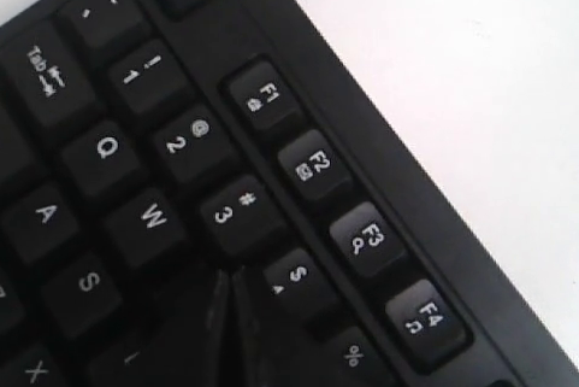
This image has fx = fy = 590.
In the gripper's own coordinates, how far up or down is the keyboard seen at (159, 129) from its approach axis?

3.7 centimetres up.

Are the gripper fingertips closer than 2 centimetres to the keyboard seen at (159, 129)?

No.

